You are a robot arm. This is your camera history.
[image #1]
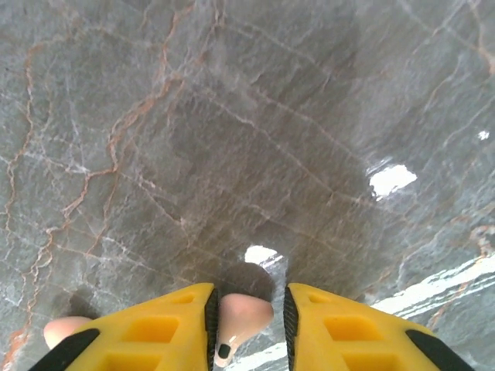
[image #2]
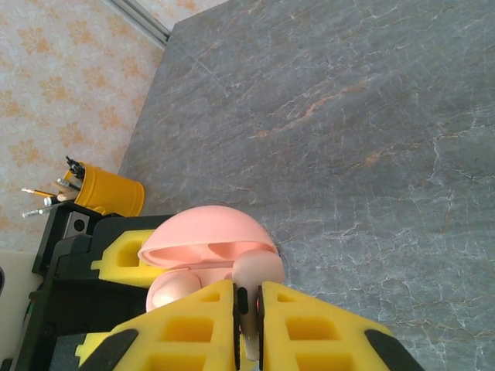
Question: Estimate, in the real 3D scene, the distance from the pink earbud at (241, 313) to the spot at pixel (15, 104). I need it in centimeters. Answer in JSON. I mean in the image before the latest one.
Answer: {"answer_cm": 8.3}

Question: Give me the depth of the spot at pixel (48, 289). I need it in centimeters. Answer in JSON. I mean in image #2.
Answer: {"answer_cm": 12.0}

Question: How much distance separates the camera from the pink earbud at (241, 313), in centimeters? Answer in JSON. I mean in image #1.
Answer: {"answer_cm": 8.7}

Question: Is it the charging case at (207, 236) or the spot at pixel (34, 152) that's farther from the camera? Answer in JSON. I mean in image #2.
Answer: {"answer": "spot at pixel (34, 152)"}

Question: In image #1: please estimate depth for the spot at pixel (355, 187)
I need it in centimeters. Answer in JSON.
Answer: {"answer_cm": 7.7}

